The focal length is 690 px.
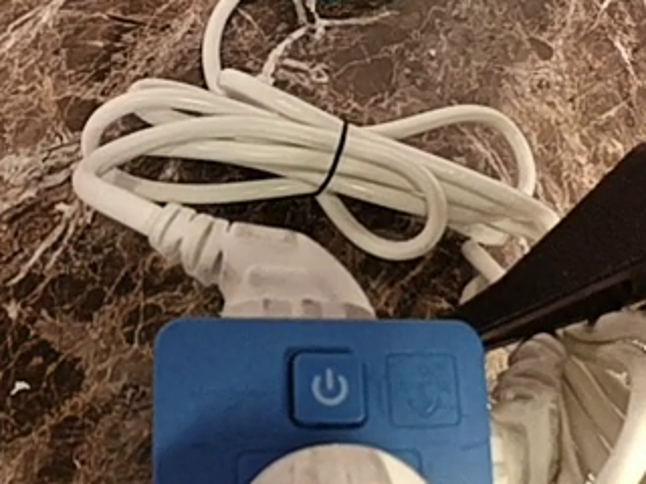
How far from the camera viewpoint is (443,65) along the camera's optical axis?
0.32m

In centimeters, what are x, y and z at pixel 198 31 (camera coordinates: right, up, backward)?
(-5.1, 8.8, -27.6)

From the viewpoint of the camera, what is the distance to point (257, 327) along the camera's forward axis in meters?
0.11

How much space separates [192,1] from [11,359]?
166mm

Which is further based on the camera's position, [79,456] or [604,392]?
[79,456]

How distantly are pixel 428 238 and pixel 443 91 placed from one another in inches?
3.77

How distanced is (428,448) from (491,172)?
21.6cm

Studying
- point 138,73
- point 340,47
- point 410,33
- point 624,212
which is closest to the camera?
point 624,212

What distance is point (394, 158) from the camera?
9.36 inches

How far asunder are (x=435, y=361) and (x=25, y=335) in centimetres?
14.4

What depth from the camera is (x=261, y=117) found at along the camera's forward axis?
0.23 metres

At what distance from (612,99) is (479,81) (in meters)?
0.10

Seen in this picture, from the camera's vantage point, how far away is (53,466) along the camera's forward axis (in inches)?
7.58

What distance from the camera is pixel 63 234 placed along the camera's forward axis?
0.729 feet

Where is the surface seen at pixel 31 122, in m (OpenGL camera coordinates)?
(-0.104, 0.045, -0.233)

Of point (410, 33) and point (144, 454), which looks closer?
point (144, 454)

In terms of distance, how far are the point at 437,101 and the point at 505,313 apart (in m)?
0.19

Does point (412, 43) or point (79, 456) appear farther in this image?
point (412, 43)

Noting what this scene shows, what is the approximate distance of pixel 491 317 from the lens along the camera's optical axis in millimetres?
141

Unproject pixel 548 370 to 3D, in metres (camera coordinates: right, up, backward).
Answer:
(0.050, -0.028, -0.146)

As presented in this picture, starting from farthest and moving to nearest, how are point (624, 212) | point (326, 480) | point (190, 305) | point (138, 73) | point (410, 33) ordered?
point (410, 33)
point (138, 73)
point (190, 305)
point (624, 212)
point (326, 480)

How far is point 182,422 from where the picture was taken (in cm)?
10.7

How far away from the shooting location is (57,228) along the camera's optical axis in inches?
8.75
